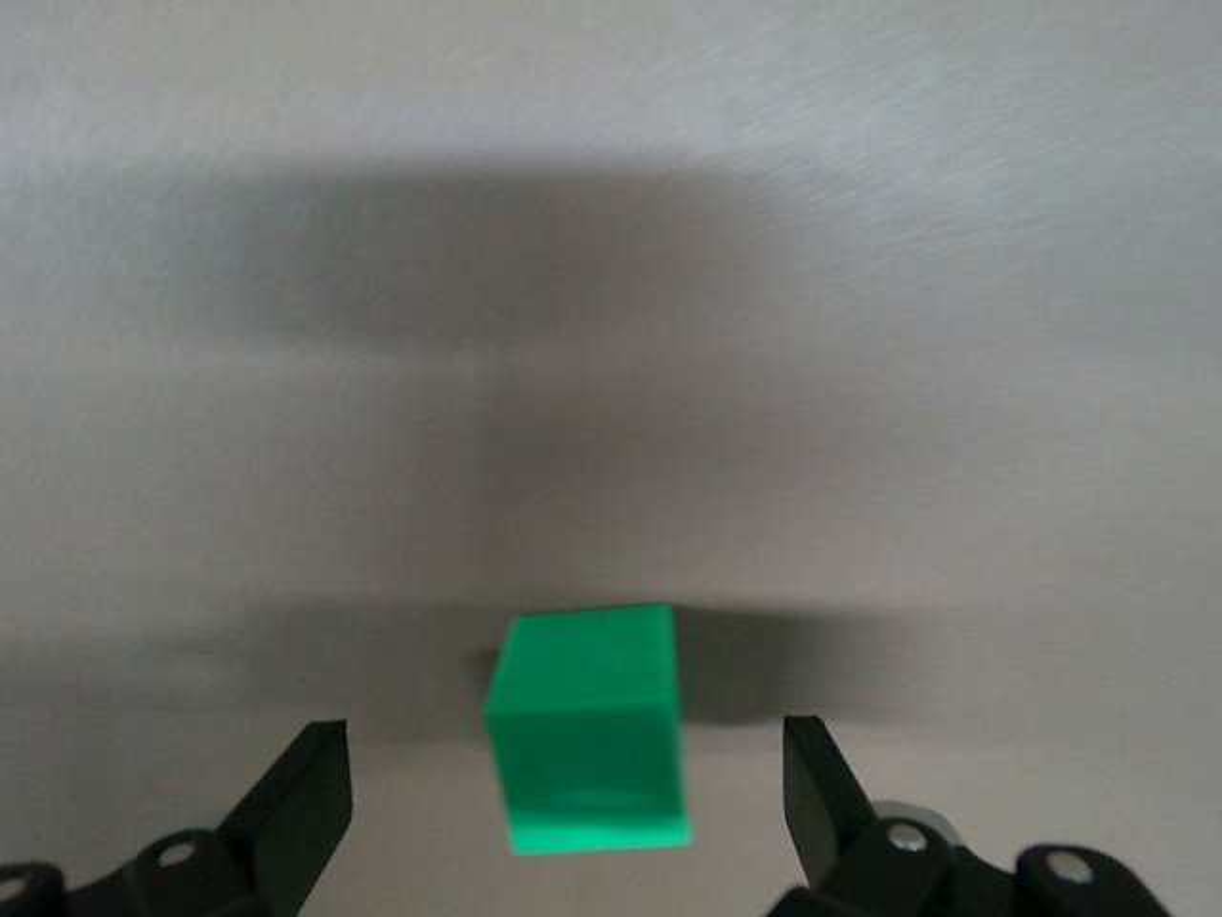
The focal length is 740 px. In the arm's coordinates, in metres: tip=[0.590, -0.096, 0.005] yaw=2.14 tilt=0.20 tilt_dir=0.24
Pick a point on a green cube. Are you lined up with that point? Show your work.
Green cube: pixel (587, 732)
Going straight down, the gripper lands at: (567, 730)
Offset right in the image ≈ 0.008 m
Offset up in the image ≈ 0.018 m
Image right, in the arm's axes = (cos(yaw), sin(yaw)) = (cos(2.14), sin(2.14)) = (-0.539, 0.842)
Image up, in the arm's axes = (-sin(yaw), cos(yaw)) = (-0.842, -0.539)
Move = offset right × image right + offset up × image up = 0.008 × (-0.539, 0.842) + 0.018 × (-0.842, -0.539) = (-0.019, -0.003) m
Target = tip + move = (0.590, -0.096) + (-0.019, -0.003) = (0.571, -0.099) m
Distance to move = √((-0.019)² + (-0.003)²) = 0.019 m
Lined up (within 0.02 m)? 0.019 < 0.02, so yes
